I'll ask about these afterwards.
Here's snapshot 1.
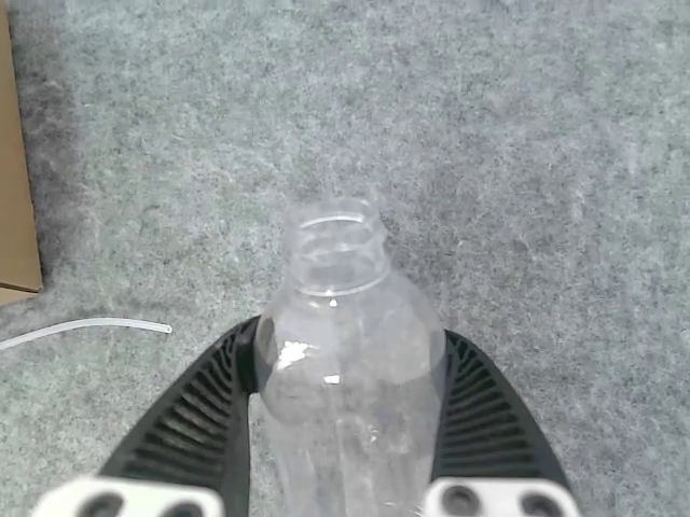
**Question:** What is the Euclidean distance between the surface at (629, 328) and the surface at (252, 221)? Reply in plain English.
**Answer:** About 16.7 centimetres.

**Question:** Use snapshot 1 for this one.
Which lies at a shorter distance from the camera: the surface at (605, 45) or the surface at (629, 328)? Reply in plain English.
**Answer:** The surface at (629, 328) is closer to the camera.

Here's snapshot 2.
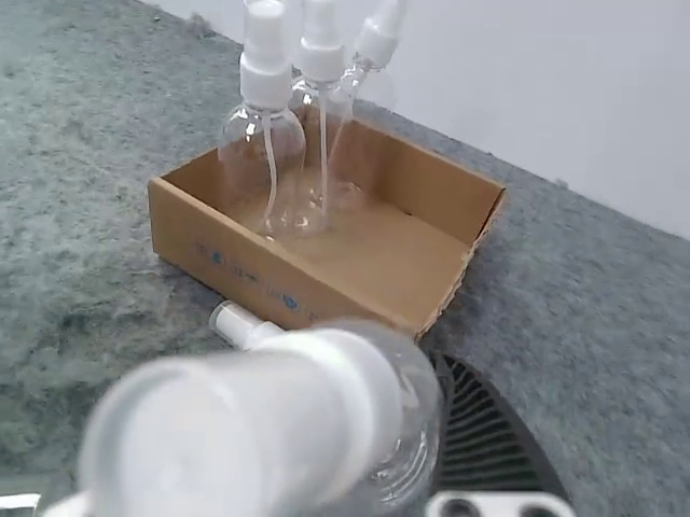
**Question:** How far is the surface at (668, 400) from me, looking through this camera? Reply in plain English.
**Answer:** Its depth is about 28.4 centimetres.

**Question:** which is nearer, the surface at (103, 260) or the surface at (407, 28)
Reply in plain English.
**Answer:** Pretty sure it's the surface at (103, 260).

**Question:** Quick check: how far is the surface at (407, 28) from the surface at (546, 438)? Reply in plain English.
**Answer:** I get 34.8 centimetres.

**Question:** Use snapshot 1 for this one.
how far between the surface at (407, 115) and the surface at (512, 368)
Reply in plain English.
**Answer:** 12.2 centimetres

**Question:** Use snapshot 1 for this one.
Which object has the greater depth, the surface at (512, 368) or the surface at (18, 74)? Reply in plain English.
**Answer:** The surface at (18, 74) lies farther out.

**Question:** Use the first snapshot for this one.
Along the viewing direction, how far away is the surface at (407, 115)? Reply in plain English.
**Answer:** Roughly 22.8 centimetres.

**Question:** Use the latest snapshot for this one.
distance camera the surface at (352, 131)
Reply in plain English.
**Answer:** It's about 31.1 centimetres away.

